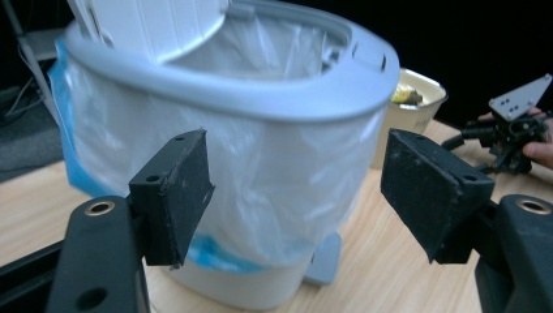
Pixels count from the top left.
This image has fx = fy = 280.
Operator: which is nearer, the spot at pixel <64, 58> or the spot at pixel <115, 73>
Robot: The spot at pixel <115, 73>
Operator: Could you estimate how far the spot at pixel <299, 114> is from the camera, in mm?
Robot: Approx. 128 mm
Operator: what is distance of the spot at pixel <119, 94> to the camera
I need it in mm.
Robot: Approx. 144 mm
Operator: closer to camera: the spot at pixel <290, 123> or the spot at pixel <191, 194>?
Robot: The spot at pixel <191, 194>
Operator: Need depth of the spot at pixel <425, 282> from the camera. I need it in mm.
Robot: Approx. 336 mm
Operator: Estimate, in the real 3D scene, the distance from the spot at pixel <64, 58> to the spot at pixel <425, 282>. I need it in mm.
Robot: Approx. 403 mm
